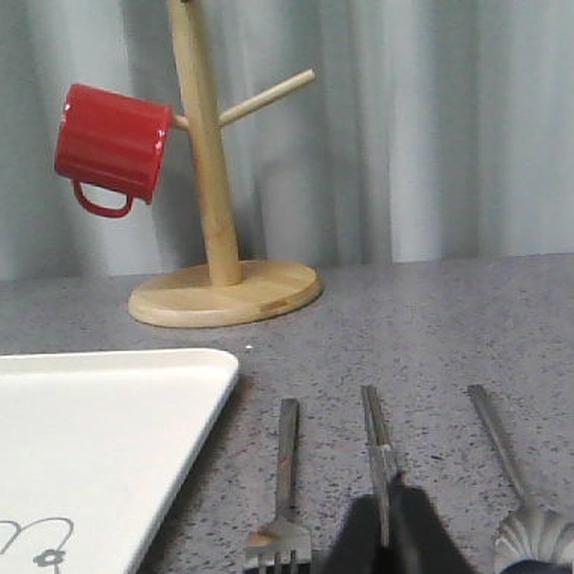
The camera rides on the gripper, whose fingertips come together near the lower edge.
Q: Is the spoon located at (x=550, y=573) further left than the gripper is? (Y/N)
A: N
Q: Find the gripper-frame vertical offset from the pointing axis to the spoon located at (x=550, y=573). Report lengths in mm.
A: down by 89
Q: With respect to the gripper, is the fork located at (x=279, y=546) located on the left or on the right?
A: left
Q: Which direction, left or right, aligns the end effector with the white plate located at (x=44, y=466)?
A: left
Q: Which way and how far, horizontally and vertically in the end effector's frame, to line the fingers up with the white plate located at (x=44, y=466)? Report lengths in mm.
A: left by 161 and down by 106
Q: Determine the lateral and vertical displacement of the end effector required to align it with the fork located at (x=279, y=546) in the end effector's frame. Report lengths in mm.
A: left by 38 and down by 86
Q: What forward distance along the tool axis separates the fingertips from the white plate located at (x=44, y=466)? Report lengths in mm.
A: 210
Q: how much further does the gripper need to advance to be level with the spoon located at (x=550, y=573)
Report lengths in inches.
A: 4.4
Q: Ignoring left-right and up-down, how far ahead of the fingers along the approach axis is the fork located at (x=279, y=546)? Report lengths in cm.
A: 11.9
